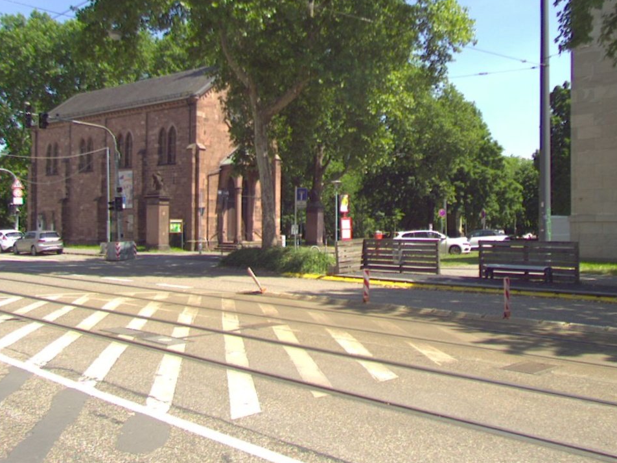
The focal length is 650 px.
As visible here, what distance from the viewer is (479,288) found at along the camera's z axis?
55.5 ft

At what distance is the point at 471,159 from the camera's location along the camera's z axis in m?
65.0

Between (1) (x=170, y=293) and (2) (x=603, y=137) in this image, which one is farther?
(2) (x=603, y=137)

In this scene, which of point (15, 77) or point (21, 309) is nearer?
point (21, 309)

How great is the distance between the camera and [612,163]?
25385 mm

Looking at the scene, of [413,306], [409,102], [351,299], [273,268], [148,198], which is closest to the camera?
[413,306]

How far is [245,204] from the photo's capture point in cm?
4491

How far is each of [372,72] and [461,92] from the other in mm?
37386

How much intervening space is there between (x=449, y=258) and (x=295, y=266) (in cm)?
664

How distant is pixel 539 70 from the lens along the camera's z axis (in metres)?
22.3

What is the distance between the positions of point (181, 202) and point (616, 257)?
2619cm

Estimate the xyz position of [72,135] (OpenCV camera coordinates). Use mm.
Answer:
(-18048, -7112, 49026)

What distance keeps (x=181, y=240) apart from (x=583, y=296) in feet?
97.8

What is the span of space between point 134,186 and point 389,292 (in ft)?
109

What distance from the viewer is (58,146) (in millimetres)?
50107

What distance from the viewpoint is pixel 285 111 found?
1256 inches

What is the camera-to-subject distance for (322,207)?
51.8 meters

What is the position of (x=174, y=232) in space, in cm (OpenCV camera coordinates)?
(-878, 7, 4200)

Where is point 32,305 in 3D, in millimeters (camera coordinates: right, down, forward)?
(-4855, 1250, 11373)

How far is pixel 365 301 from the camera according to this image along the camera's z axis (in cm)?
1255

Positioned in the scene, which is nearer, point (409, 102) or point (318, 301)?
point (318, 301)

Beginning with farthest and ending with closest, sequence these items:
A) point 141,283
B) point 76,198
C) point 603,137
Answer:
point 76,198 > point 603,137 > point 141,283

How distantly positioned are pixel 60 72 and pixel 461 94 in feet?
119
